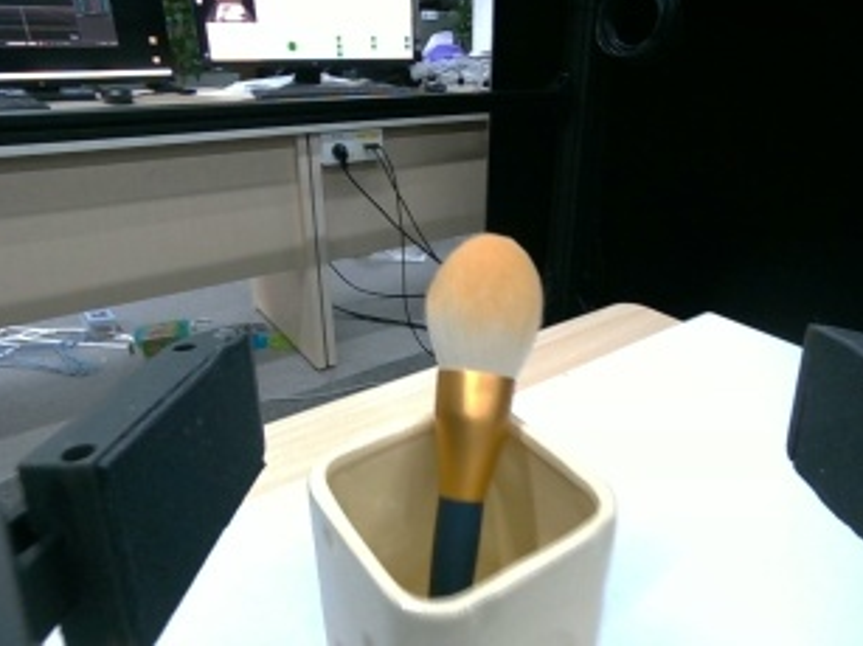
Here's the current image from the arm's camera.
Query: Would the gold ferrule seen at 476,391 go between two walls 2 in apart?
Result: yep
